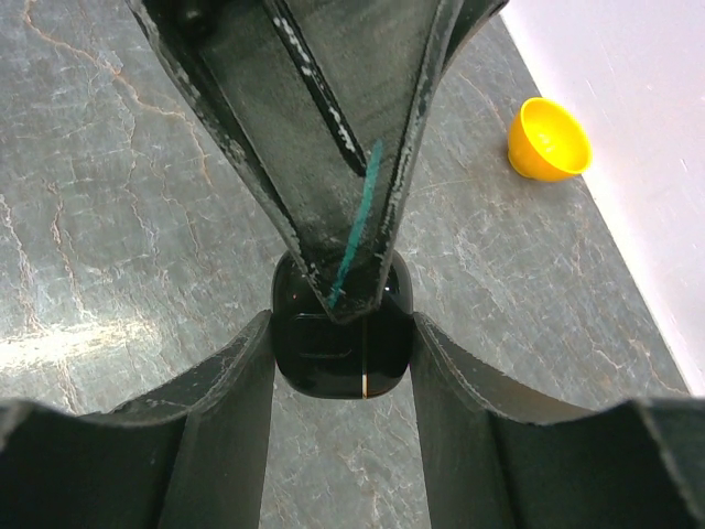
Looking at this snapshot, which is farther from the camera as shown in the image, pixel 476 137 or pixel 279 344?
pixel 476 137

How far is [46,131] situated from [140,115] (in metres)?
0.073

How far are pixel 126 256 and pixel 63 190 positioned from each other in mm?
71

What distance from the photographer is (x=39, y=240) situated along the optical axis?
309 mm

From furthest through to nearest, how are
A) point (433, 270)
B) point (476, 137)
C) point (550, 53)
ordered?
point (550, 53)
point (476, 137)
point (433, 270)

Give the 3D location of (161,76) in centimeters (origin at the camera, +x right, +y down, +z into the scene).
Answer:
(-17.8, -17.8, 40.3)

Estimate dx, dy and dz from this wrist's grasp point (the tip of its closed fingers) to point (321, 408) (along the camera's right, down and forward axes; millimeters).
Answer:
(-21, 94, 195)

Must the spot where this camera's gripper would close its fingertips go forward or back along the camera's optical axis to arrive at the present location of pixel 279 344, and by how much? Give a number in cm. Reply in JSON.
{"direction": "back", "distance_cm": 1.8}

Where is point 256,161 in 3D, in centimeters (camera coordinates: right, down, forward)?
(-2.1, -2.3, 9.5)

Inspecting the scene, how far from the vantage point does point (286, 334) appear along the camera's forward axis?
5.10 inches

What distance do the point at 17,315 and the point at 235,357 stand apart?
0.270 meters

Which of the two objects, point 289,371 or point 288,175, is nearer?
point 288,175

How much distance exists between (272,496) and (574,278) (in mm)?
424

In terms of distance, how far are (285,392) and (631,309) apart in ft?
1.522

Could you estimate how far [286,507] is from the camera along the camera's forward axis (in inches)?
12.10

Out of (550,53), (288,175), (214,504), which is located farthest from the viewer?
(550,53)

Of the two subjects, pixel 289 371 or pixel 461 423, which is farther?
pixel 289 371

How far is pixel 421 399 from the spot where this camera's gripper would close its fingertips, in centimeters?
3.9

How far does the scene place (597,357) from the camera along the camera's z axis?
489mm

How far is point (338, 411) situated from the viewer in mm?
348

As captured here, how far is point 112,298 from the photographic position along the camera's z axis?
12.39 inches

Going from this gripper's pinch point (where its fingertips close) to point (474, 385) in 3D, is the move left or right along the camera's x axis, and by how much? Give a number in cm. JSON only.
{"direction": "right", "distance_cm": 2.7}

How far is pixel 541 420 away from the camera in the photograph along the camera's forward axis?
0.062 meters

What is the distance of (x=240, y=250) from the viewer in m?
0.368

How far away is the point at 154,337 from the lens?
1.036ft

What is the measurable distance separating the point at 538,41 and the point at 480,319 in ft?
1.672

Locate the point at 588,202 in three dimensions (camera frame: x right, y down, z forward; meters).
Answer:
(0.334, -0.088, 0.599)
